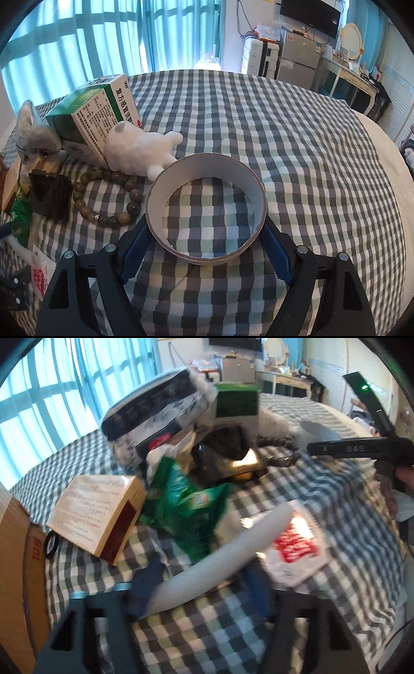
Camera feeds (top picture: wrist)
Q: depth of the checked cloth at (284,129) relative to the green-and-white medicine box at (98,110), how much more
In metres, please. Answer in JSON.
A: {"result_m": 0.071}
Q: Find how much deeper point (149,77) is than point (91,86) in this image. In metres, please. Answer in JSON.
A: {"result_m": 0.139}
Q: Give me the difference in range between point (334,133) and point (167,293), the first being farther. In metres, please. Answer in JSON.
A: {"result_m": 0.100}
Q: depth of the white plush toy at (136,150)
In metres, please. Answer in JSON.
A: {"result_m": 0.117}
